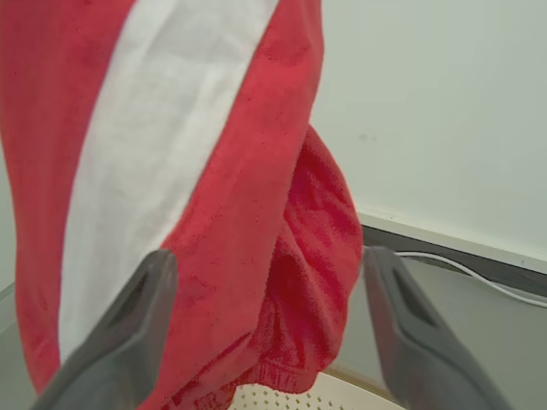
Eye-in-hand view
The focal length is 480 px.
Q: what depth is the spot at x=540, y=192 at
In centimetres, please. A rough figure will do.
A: 57
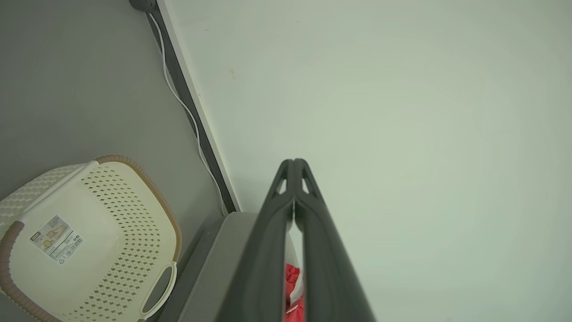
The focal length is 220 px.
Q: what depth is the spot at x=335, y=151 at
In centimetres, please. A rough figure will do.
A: 45
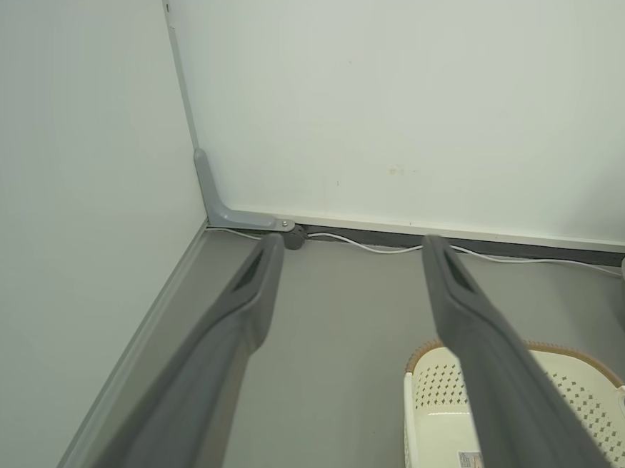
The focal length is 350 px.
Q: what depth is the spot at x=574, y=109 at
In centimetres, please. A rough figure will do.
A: 54
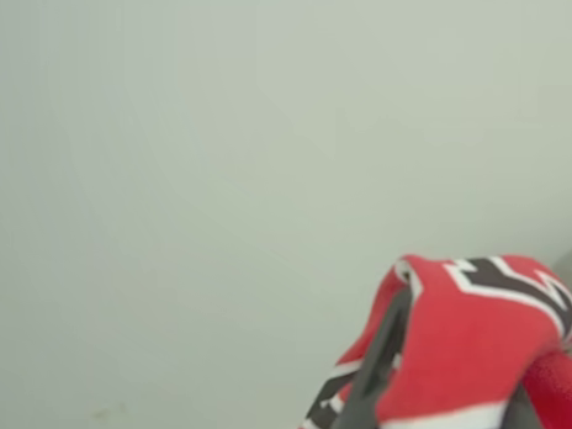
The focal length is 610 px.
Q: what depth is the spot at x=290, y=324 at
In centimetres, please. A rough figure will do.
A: 66
